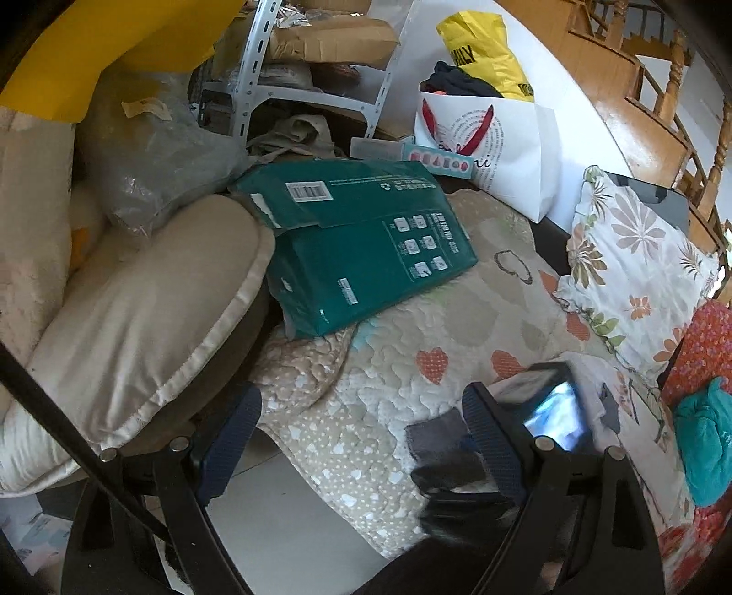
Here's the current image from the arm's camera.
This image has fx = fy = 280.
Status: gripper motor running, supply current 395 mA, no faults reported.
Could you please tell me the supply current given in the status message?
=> It is 395 mA.
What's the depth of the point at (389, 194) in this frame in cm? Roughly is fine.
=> 38 cm
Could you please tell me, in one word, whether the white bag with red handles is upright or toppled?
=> Upright
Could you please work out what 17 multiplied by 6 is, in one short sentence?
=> 17 multiplied by 6 is 102.
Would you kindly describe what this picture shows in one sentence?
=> The picture shows a cluttered room with a patterned quilt, a large green package, cushions, bags and loaded shelves, with a wooden staircase in the background.
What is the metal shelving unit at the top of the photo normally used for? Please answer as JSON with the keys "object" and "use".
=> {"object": "metal shelving unit", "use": "storing items"}
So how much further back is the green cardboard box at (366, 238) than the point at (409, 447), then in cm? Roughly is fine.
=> 10 cm
